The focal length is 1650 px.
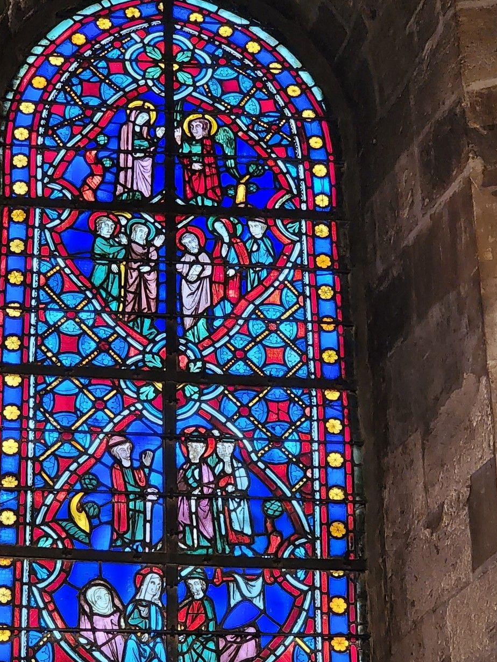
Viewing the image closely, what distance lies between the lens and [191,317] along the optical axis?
6773mm

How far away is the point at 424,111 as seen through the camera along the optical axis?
6648 millimetres

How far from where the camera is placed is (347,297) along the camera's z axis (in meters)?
6.96

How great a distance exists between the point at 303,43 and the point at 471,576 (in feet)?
9.70

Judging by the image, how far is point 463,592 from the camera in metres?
5.70

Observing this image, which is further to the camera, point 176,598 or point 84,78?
point 84,78

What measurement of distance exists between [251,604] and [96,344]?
125 centimetres

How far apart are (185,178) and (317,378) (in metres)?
1.10

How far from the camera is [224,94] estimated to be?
7.42 meters

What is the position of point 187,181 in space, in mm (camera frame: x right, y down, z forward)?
(-262, -645, 7135)

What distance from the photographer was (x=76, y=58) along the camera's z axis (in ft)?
24.4

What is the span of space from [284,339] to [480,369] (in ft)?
3.89

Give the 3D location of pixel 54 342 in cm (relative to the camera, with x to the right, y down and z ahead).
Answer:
(-79, 4, 663)

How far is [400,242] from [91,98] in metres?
1.61

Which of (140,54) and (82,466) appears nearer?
(82,466)

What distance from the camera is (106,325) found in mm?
6699

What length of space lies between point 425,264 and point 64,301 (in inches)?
58.3

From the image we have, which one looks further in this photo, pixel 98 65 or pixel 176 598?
pixel 98 65

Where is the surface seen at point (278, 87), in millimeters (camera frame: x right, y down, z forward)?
(137, -1102, 7500)

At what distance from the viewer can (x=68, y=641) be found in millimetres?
6006

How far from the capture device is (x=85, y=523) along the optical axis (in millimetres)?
6264
